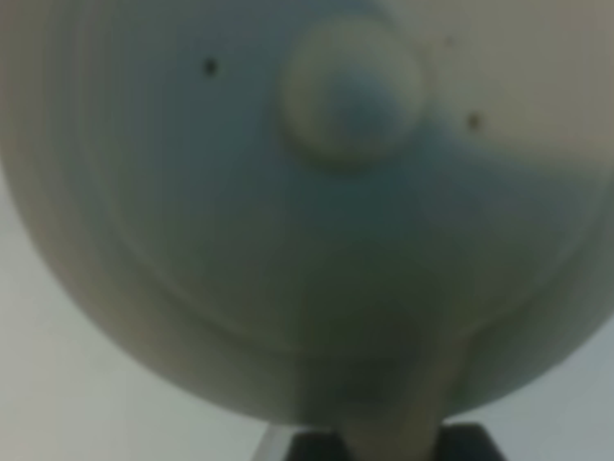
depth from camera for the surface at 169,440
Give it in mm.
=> ~400 mm
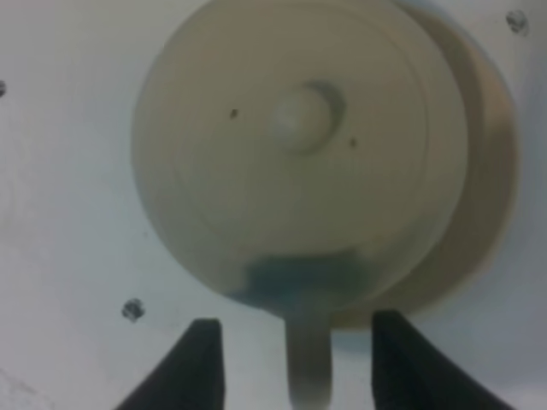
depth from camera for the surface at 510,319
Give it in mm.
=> ~165 mm
